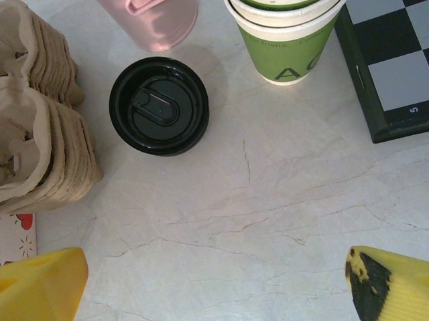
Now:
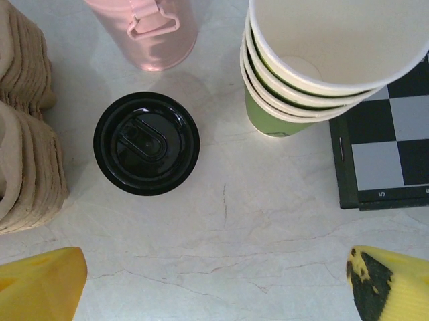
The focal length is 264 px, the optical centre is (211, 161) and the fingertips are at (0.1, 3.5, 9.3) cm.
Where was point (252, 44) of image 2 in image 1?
out of view
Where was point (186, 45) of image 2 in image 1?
[188, 17]
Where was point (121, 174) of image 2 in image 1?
[139, 139]
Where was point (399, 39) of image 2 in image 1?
out of view
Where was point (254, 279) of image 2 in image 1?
[288, 232]
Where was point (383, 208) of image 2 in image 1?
[420, 126]
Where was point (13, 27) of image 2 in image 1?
[36, 28]
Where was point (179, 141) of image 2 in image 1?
[189, 100]
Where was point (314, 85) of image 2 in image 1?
out of view
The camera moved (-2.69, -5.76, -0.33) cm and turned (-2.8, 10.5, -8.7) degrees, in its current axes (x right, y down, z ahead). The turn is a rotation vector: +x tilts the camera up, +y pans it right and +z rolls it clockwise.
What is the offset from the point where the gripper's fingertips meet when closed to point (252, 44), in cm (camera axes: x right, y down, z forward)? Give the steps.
Match in image 1: out of view, so can't triangulate
Depth by eye ≈ 14.3 cm
Right of the camera = (x − centre x) × depth / focal length = (252 − 211) × 14.3 / 264 = 2.2 cm
Down from the camera = (y − centre y) × depth / focal length = (44 − 161) × 14.3 / 264 = -6.3 cm
From the fingertips = (right, down, depth) − fingertips = (2.2, -6.3, 14.3) − (0.1, 3.5, 9.3) = (2.1, -9.8, 5.0) cm
Would the fingertips close on that exact spot? no
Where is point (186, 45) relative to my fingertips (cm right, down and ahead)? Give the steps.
Match in image 1: (188, 17)
Lens distortion: small
Without the rotation = (188, 17) rotated by (2.8, -10.5, 8.7) degrees = (161, -10)
Disparity in y = -10 − 45 = -55 px
Pixels from centre = -10 − 161 = -171 px
Depth = (focal length × move down − pixels from centre × move ahead) / disparity = (264 × (-5.76) − (-171) × (-0.33)) / (-55) = (-1520.64 − 56.43) / (-55) = -1577.07 / (-55) = 28.7 cm
Right of the camera = (x − centre x) × depth / focal length = (186 − 211) × 28.7 / 264 = -2.7 cm
Down from the camera = (y − centre y) × depth / focal length = (45 − 161) × 28.7 / 264 = -12.6 cm
From the fingertips = (right, down, depth) − fingertips = (-2.7, -12.6, 28.7) − (0.1, 3.5, 9.3) = (-2.8, -16.1, 19.4) cm
Would the fingertips close on that exact spot? no
